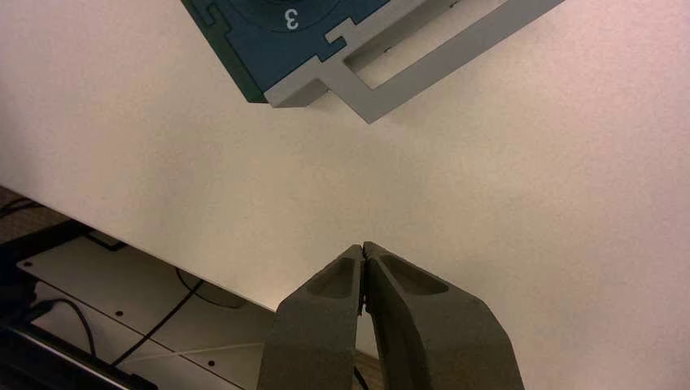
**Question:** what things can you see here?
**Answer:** a gripper, a pale table, a blue and green object with a grey frame-like part, and some cables.

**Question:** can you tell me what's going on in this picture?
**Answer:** a dark gripper is pointed over a pale tabletop that has a blue, green and grey object on it, with some cables visible past the table's edge.

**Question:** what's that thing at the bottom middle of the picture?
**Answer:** it's a dark gripper with its two fingers close together.

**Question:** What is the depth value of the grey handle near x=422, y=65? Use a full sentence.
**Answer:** The depth at the grey handle near x=422, y=65 is 17.8 centimetres.

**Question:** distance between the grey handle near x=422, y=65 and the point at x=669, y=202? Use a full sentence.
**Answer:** The point at x=669, y=202 lies at a distance from the grey handle near x=422, y=65 of about 22.4 centimetres.

